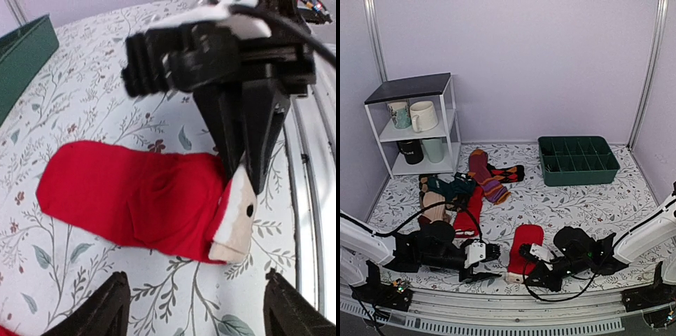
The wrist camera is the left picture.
(1) What forward distance along the tool axis separates the fingertips from the green tray seen at (x=8, y=70)? Use mm. No need to be exact. Answer in a sentence.
Solution: It's 281 mm.
(2) Does the end effector need a leftward or rightward shift to align with the green tray seen at (x=8, y=70)? Tell me briefly.
Solution: Left!
